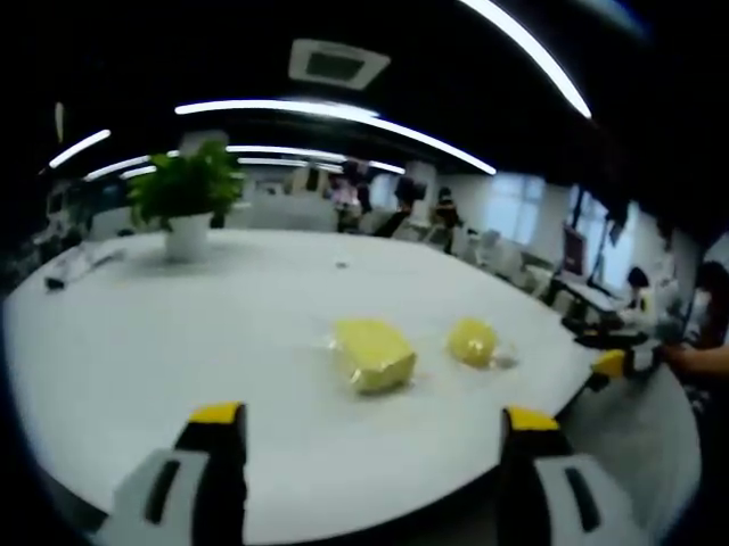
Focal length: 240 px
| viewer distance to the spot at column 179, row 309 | 0.294 metres. |
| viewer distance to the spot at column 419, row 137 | 3.838 metres. |
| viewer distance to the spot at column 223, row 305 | 0.342 metres. |
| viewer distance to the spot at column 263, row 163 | 4.661 metres. |
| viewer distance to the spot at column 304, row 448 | 0.164 metres. |
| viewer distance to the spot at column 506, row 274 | 4.198 metres. |
